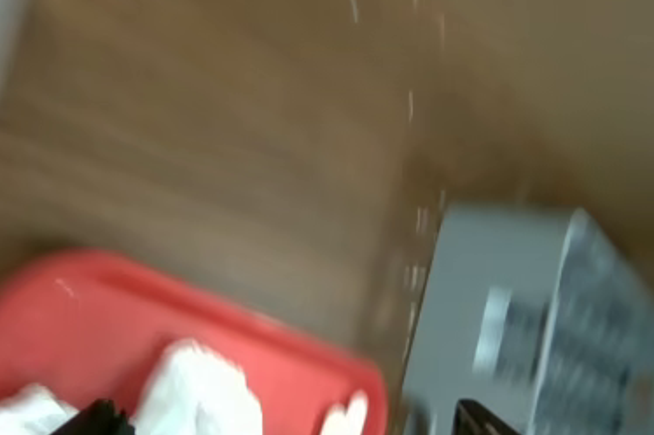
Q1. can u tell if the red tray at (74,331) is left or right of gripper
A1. Left.

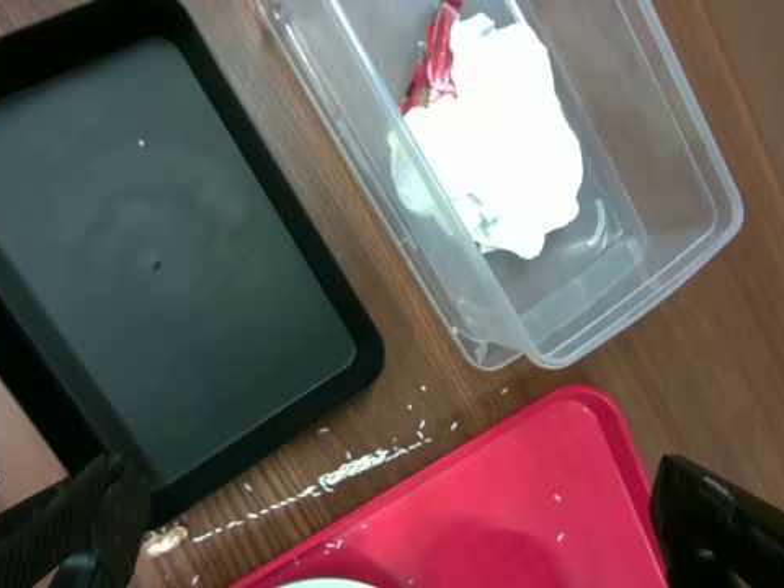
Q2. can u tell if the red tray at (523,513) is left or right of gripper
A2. Right.

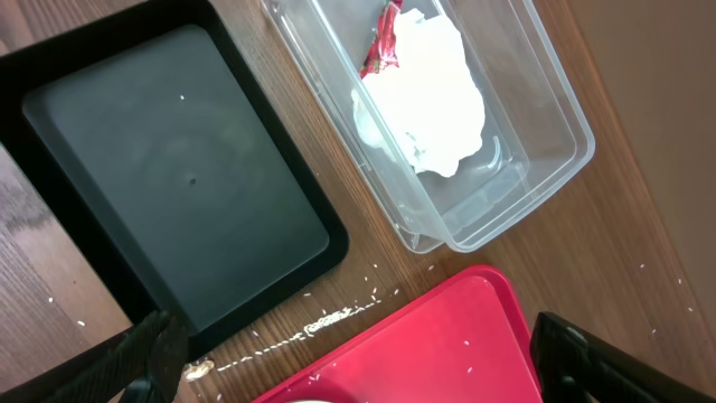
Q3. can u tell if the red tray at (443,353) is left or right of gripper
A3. Right.

